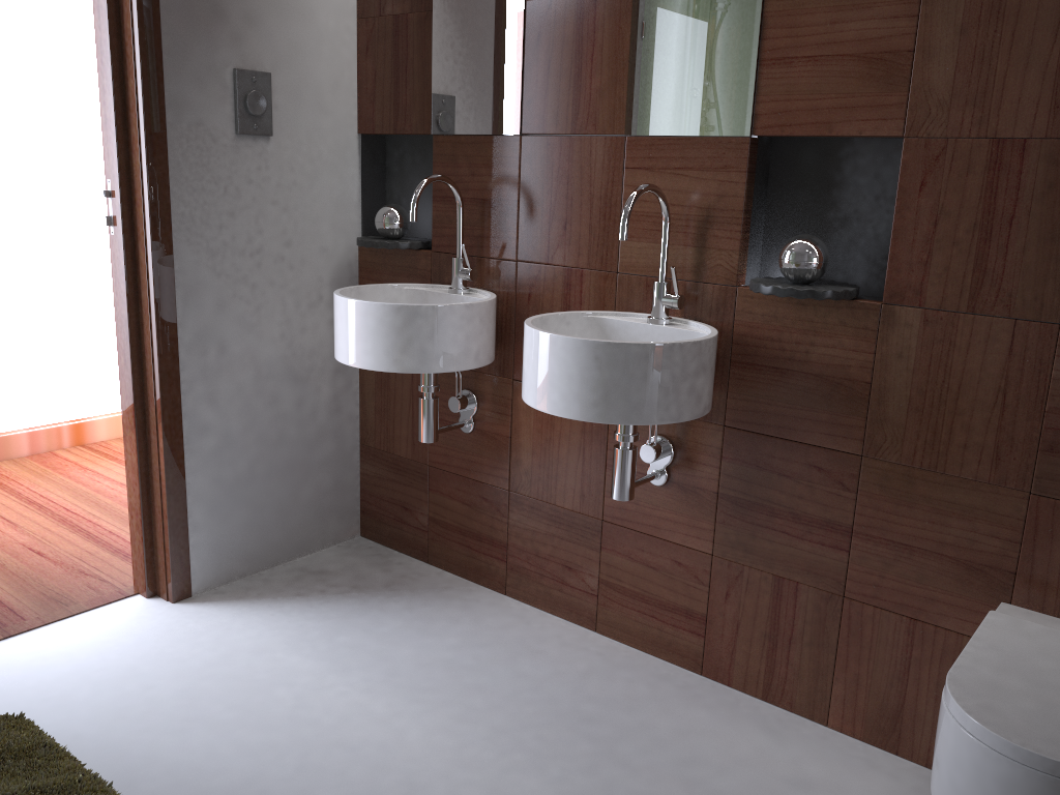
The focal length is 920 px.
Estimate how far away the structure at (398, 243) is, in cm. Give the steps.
Edges: (356, 241), (431, 245)
Real span ≈ 21.8 cm
Apparent span = √((431 - 356)² + (245 - 241)²) = 75 px
Depth = focal length × real span / apparent span = 920 × 21.8 / 75 = 267.4 cm
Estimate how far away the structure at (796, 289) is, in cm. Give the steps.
Edges: (748, 284), (858, 293)
Real span ≈ 23.1 cm
Apparent span = √((858 - 748)² + (293 - 284)²) = 110 px
Depth = focal length × real span / apparent span = 920 × 23.1 / 110 = 193.2 cm
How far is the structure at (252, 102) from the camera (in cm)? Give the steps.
Edges: (252, 69), (254, 135)
Real span ≈ 17.3 cm
Apparent span = √((254 - 252)² + (135 - 69)²) = 66 px
Depth = focal length × real span / apparent span = 920 × 17.3 / 66 = 241.2 cm
